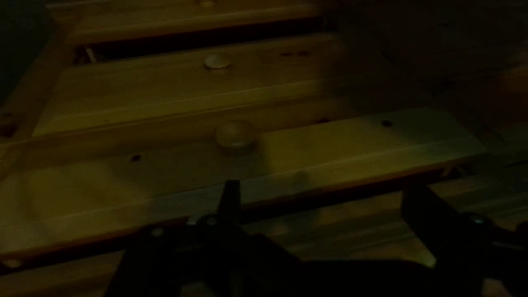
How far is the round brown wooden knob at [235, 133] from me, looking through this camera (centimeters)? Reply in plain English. In this image, the depth of the round brown wooden knob at [235, 133] is roughly 33 cm.
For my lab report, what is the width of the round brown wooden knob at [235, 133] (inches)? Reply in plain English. The round brown wooden knob at [235, 133] is approximately 2 in in width.
